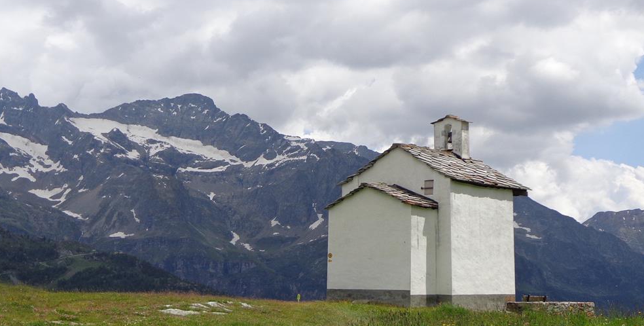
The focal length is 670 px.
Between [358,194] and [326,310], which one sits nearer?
[326,310]

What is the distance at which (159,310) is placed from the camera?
1243 inches

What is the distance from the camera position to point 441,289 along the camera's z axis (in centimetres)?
4594

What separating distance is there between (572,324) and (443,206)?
2281 centimetres

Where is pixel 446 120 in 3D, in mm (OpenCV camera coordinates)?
(10579, -3583, 57264)

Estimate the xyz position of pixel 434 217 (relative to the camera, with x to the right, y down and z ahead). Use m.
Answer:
(7.88, 3.82, 46.70)

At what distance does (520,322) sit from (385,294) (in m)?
19.8

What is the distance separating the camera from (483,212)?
161ft

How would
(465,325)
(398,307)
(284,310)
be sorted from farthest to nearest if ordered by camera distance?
(398,307)
(284,310)
(465,325)

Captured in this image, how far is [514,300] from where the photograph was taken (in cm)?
5175

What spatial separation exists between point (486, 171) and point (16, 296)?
35.4m

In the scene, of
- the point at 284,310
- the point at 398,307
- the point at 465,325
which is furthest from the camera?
the point at 398,307

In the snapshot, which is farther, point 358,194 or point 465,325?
point 358,194

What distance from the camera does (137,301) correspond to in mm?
34916

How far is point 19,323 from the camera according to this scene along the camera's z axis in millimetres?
25674

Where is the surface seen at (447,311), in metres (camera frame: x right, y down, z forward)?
(6.21, 7.37, 32.99)

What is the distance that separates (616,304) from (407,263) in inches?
658

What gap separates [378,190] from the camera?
1820 inches

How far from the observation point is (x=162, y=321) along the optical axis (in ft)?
93.7

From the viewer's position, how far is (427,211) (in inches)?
1820

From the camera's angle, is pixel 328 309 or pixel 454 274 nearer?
pixel 328 309

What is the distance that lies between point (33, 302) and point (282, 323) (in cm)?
1201

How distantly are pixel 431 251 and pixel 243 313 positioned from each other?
17367mm
